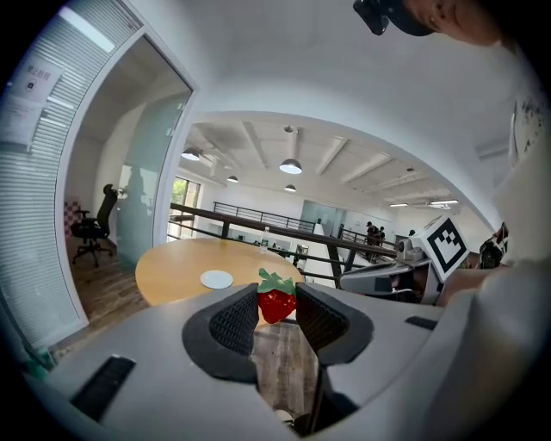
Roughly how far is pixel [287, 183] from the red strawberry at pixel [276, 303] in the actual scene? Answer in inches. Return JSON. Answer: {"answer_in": 276.2}
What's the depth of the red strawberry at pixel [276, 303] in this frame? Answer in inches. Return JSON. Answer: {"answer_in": 3.6}
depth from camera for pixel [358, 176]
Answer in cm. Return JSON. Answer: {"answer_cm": 502.6}
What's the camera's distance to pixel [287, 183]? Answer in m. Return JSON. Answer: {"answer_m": 6.782}
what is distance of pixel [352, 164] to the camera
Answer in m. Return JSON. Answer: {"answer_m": 4.634}
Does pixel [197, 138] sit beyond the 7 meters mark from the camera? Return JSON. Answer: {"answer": false}
